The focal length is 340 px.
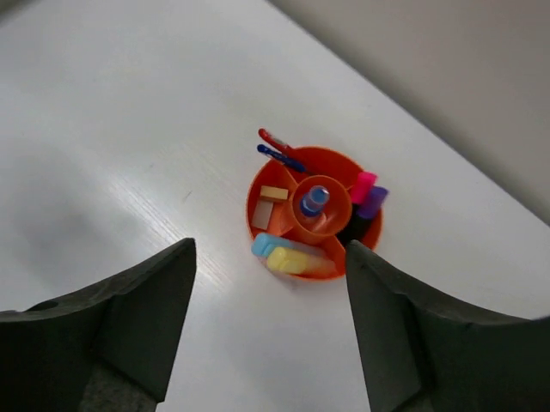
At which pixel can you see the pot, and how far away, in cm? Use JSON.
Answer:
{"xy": [258, 199], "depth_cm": 40.2}

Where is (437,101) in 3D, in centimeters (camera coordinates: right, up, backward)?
(22.9, 15.0, -49.4)

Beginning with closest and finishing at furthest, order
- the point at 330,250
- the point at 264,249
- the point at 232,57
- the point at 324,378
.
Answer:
the point at 264,249
the point at 330,250
the point at 324,378
the point at 232,57

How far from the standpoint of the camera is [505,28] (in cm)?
35.1

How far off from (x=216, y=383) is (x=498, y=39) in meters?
0.50

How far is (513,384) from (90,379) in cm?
7.8

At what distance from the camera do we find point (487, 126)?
0.46 meters

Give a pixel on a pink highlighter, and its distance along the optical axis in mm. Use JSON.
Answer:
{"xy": [363, 184], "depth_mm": 364}

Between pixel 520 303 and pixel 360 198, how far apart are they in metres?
0.30

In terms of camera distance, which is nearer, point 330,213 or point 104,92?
point 330,213

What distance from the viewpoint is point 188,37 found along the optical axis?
1.673 ft

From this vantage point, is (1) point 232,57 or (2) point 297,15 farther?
(2) point 297,15

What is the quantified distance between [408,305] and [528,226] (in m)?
0.54

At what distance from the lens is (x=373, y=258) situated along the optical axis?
0.12 metres

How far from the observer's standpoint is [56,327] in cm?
6.0

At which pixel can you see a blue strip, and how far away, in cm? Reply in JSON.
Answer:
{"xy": [265, 245], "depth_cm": 32.1}

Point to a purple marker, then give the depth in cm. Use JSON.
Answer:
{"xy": [375, 200], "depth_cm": 35.8}

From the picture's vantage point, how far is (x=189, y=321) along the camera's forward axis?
408mm

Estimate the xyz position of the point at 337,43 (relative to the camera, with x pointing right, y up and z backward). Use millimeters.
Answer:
(88, 257, -537)

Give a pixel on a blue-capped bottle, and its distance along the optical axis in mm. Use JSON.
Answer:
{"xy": [314, 199], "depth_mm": 302}

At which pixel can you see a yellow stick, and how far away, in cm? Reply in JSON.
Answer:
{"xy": [288, 260], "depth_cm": 32.0}

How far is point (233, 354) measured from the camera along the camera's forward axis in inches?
15.94

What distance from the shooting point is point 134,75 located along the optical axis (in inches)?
19.02
